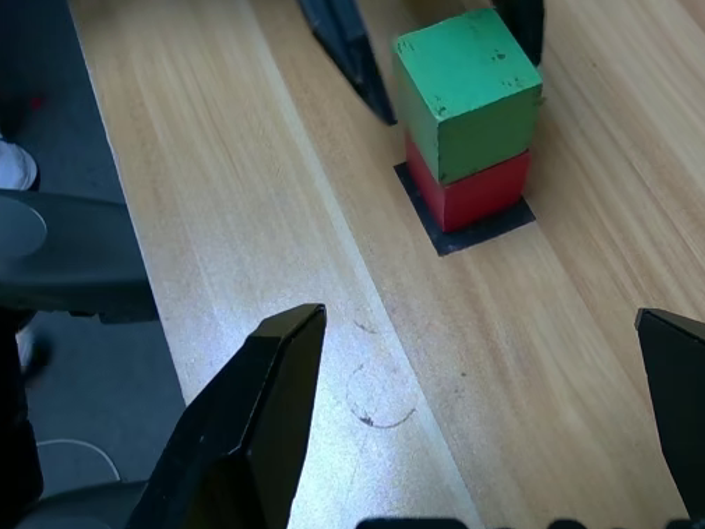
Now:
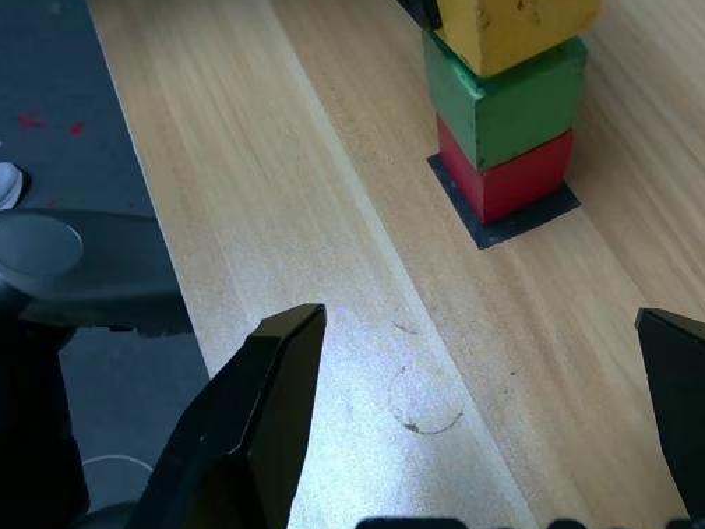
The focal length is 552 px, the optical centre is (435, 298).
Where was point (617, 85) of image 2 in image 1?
[576, 108]
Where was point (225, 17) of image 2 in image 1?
[203, 14]
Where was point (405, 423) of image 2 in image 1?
[361, 417]
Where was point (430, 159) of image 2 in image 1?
[397, 168]
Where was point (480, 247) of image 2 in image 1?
[440, 254]
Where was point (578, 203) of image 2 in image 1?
[534, 217]
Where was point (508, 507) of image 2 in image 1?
[452, 497]
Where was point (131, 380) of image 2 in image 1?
[88, 364]
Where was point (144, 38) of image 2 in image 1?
[121, 28]
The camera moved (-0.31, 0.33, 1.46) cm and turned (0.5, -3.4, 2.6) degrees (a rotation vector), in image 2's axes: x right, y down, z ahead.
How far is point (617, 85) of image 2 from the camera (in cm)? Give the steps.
Same point in image 1: (576, 108)
Lens distortion: small
Without the rotation = (576, 108) rotated by (-0.5, 3.4, -2.6) degrees = (602, 103)
Parallax in y = 103 - 85 = 18 px
Pixels from centre = 103 - 298 = -195 px
Depth = (focal length * move down - pixels from centre * move ahead) / parallax = (552 * 0.33 - (-195) * 1.46) / 18 = (182.16 - (-284.7)) / 18 = 466.86 / 18 = 25.9 cm
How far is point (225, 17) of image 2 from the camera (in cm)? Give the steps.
Same point in image 1: (203, 14)
Lens distortion: small
Without the rotation = (203, 14) rotated by (-0.5, 3.4, -2.6) degrees = (229, 36)
Parallax in y = 36 - 17 = 19 px
Pixels from centre = 36 - 298 = -262 px
Depth = (focal length * move down - pixels from centre * move ahead) / parallax = (552 * 0.33 - (-262) * 1.46) / 19 = (182.16 - (-382.52)) / 19 = 564.68 / 19 = 29.7 cm
